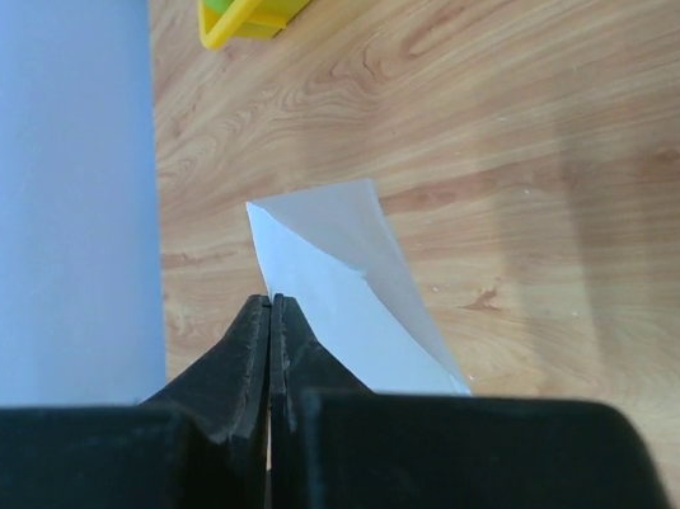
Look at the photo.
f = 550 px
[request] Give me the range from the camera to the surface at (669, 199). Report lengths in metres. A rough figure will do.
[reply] Maybe 0.23 metres.
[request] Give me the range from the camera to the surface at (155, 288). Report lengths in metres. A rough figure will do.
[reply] Maybe 0.82 metres.
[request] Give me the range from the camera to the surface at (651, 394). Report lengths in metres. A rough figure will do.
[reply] Maybe 0.24 metres.
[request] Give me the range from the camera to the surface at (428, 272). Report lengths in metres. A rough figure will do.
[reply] Maybe 0.34 metres.
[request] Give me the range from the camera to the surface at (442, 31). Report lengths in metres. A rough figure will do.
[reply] Maybe 0.32 metres.
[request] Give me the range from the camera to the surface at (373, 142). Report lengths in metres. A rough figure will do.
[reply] Maybe 0.38 metres.
